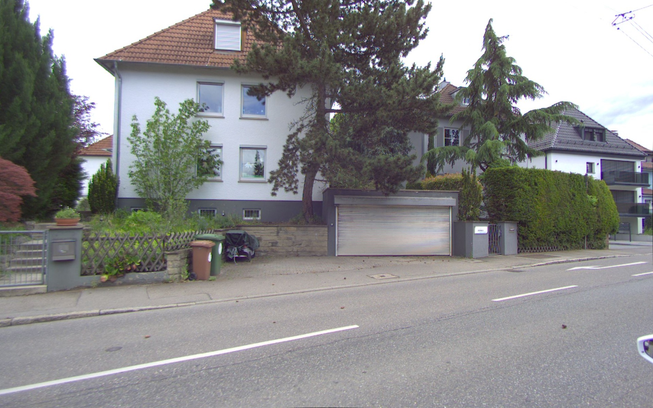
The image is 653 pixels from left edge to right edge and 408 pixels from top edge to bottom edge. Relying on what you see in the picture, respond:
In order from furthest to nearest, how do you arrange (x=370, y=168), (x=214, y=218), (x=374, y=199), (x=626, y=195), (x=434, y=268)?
(x=626, y=195) > (x=374, y=199) > (x=214, y=218) > (x=370, y=168) > (x=434, y=268)

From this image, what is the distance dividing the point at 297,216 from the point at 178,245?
5854mm

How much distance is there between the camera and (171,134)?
13.5 m

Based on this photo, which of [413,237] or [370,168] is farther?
[413,237]

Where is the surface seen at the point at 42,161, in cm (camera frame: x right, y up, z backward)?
(-905, 136, -1057)

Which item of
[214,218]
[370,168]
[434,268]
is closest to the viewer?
[434,268]

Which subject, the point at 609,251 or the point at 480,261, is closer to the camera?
the point at 480,261

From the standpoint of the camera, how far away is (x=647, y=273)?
28.5 feet

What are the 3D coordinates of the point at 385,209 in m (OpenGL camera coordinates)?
(2.27, -0.12, -13.56)

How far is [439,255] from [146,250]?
9874 millimetres

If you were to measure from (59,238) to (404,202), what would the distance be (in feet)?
36.1

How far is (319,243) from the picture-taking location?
43.1 feet

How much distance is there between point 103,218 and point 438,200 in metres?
12.5

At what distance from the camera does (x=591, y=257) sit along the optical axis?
1322 cm

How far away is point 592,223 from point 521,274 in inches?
464

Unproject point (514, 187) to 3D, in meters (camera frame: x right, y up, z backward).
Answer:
(7.94, 0.80, -14.32)

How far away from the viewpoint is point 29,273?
7455mm

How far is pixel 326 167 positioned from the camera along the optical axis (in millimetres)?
12219

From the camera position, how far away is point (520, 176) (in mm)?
14610

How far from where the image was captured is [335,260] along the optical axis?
11.1 meters

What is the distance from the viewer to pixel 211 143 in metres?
14.6

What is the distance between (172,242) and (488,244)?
1334 cm

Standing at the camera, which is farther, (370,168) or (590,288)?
(370,168)
